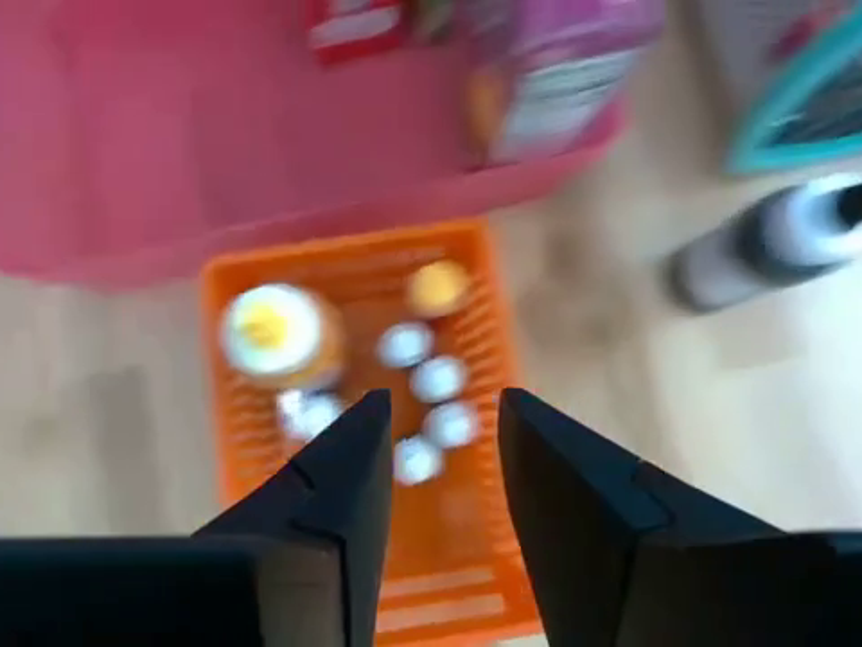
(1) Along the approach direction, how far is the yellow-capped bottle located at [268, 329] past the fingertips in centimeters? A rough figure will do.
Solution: The gripper's remaining advance to be level with the yellow-capped bottle located at [268, 329] is 6 centimeters.
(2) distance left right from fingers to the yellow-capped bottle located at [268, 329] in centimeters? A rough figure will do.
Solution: Centering the tool tip on the yellow-capped bottle located at [268, 329] calls for a sideways translation of 5 centimeters left.
